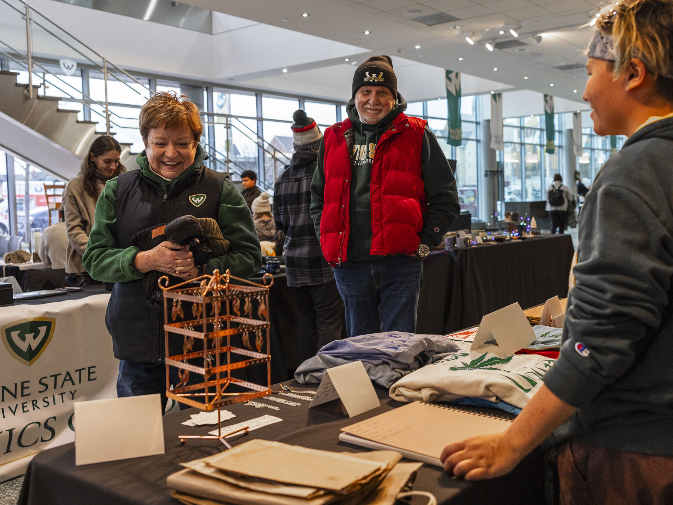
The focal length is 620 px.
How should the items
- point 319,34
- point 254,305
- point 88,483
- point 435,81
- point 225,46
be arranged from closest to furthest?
point 88,483, point 254,305, point 319,34, point 225,46, point 435,81

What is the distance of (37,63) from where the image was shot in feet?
21.1

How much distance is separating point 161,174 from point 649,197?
1.19 metres

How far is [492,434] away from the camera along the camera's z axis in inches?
35.4

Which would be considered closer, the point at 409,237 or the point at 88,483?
the point at 88,483

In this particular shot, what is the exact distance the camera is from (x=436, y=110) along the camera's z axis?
1588 cm

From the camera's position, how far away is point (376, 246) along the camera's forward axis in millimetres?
2244

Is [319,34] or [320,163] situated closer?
[320,163]

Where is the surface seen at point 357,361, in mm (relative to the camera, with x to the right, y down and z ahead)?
(43, 228, 1304)

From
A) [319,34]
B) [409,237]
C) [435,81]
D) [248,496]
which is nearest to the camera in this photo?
[248,496]

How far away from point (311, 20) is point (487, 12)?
2.18 metres

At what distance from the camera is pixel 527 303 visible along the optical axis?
5.73 meters

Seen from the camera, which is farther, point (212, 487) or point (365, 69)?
point (365, 69)

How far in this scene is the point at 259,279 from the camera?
10.5ft

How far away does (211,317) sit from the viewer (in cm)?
115

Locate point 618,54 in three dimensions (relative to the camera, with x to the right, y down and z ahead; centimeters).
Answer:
(38, -27, 86)

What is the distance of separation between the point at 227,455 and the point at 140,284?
2.85ft

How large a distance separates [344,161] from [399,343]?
3.55 feet

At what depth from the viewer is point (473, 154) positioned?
56.4 feet

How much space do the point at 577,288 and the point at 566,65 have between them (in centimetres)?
1181

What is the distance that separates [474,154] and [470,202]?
1.35 m

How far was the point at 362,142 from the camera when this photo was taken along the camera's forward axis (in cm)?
238

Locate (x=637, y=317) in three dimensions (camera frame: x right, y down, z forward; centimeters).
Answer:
(38, 8, 78)
